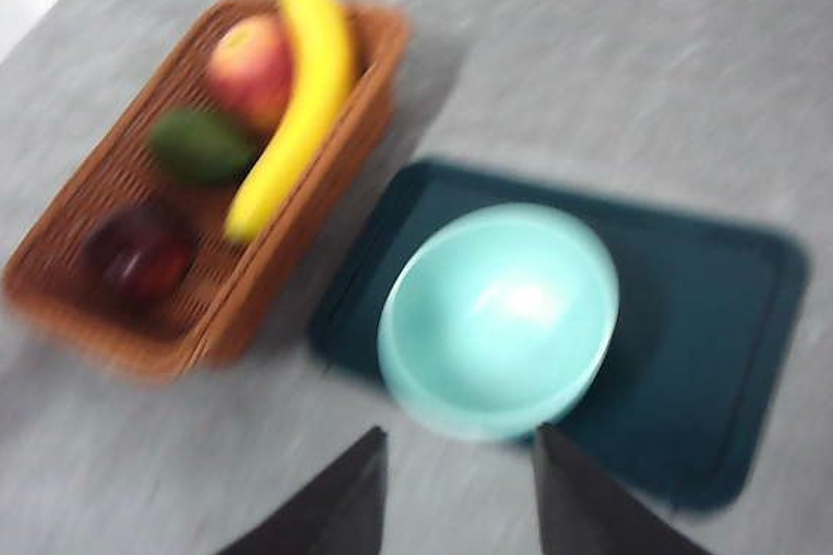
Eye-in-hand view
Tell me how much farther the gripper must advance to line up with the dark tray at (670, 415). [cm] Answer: 19.3
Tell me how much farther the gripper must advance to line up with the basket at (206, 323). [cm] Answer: 24.1
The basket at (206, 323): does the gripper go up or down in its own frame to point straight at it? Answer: down
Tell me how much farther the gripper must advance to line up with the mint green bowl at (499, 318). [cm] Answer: 25.9
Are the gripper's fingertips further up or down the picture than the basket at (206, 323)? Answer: Down.
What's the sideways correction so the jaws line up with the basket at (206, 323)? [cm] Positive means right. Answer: -14.2
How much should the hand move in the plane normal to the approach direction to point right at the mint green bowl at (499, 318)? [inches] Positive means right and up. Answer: 1.0, -3.5
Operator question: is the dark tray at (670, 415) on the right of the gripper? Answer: Yep.
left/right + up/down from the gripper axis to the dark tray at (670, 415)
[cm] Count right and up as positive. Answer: 11.0, -11.4
